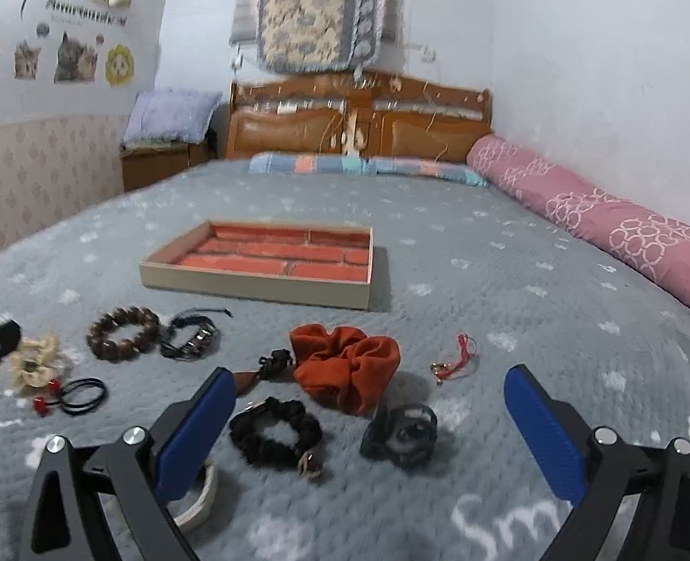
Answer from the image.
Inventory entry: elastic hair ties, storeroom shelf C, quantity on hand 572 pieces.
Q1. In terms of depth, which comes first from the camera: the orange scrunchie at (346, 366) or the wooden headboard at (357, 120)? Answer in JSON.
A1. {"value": "orange scrunchie"}

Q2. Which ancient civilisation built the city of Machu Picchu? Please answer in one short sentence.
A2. Machu Picchu was built by the Inca civilisation.

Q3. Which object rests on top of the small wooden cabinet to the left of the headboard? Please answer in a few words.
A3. A light purple pillow

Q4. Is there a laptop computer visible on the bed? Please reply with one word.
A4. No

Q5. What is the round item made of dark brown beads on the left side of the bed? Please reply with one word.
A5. Bracelet

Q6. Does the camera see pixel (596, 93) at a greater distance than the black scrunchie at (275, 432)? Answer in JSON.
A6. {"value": true}

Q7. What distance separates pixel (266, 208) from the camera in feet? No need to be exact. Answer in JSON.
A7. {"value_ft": 3}

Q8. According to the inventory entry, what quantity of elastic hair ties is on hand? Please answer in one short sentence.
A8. The quantity on hand is 572 pieces.

